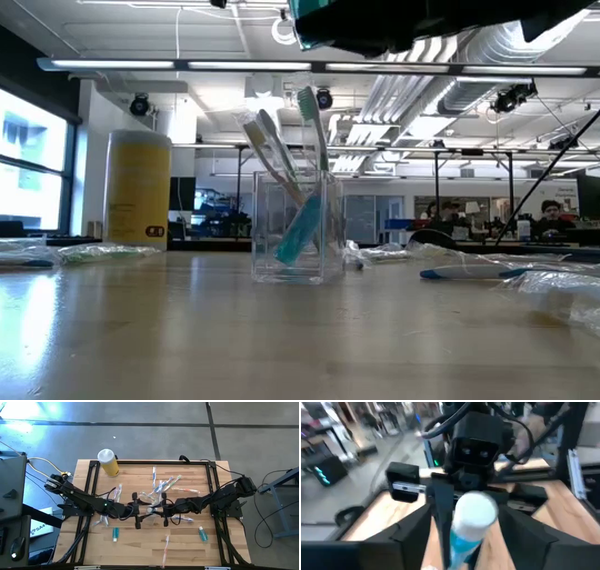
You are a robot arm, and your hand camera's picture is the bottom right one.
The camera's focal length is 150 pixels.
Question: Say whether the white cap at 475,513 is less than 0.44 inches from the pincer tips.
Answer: no

